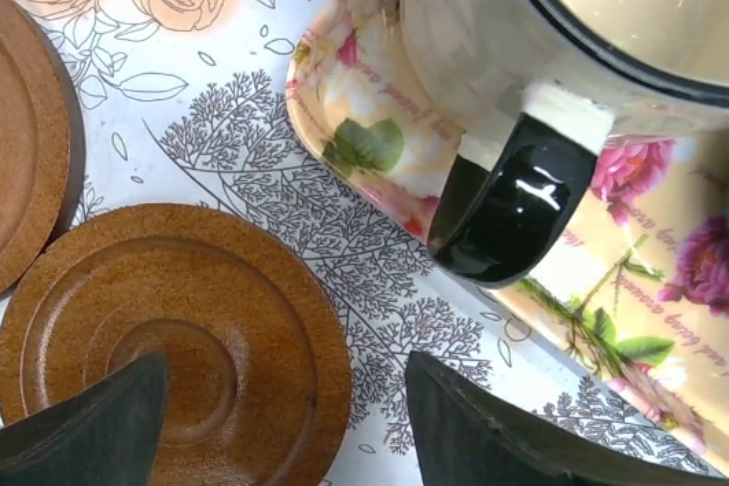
The lateral move that lines the hand up with the coaster located at (190, 283) is 2.9 centimeters left.
In the photo, the floral tray located at (629, 291) is found to the right of the gripper.
